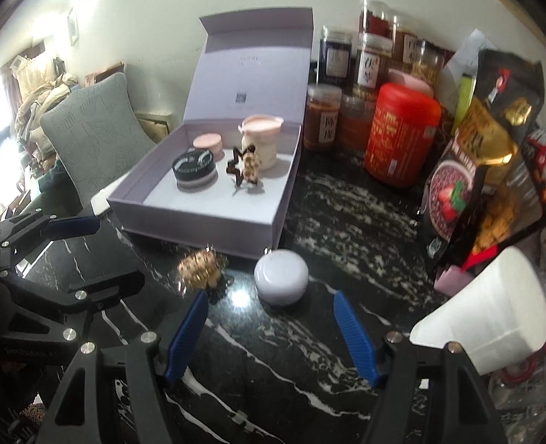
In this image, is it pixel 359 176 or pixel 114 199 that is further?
pixel 359 176

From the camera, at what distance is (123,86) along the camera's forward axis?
0.710 m

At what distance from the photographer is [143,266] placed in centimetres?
23.8

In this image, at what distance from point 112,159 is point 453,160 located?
1045 mm

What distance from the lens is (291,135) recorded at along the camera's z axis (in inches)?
14.15

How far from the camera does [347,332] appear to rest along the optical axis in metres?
0.092

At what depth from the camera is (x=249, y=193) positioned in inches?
12.44

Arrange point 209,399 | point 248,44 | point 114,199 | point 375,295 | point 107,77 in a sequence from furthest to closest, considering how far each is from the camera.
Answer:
point 107,77 → point 248,44 → point 114,199 → point 375,295 → point 209,399

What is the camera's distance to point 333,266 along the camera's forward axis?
0.239m

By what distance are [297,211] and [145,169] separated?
24.0 cm

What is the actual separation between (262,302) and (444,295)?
0.217 m

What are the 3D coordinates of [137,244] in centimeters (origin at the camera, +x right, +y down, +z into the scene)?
(-18.0, 2.8, 26.1)

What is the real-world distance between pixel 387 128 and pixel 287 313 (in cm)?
27.9

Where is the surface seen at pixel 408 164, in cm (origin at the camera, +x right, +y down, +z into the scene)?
(20.4, -8.9, 29.1)

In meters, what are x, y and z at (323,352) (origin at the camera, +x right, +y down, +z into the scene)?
(0.046, 0.117, 0.176)

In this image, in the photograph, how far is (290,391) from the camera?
0.153m

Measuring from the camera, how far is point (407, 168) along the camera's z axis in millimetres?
295

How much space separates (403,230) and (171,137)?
400 millimetres

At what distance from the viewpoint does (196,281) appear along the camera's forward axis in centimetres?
19.9

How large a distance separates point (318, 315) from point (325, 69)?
1.285 ft

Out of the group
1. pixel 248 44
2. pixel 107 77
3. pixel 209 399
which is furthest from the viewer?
pixel 107 77

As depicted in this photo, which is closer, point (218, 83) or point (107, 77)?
point (218, 83)
